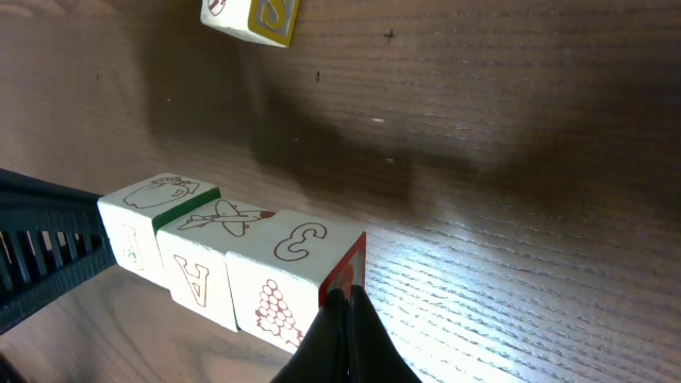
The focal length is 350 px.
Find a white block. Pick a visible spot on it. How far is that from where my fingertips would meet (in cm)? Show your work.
Where the fingertips would meet: at (336, 316), depth ≈ 9.5 cm
White block: at (209, 230), depth ≈ 10.8 cm
Ahead = object depth − fingertip depth = 10.8 − 9.5 = 1.3 cm
Right of the fingertips ≈ -4.0 cm
Down from the fingertips ≈ -2.2 cm
Straight-line distance = √(ahead² + right² + down²) = √(1.3² + (-4.0)² + (-2.2)²) = 4.7 cm
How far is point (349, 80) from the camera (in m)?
0.154
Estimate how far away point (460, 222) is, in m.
0.134
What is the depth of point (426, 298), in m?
0.143
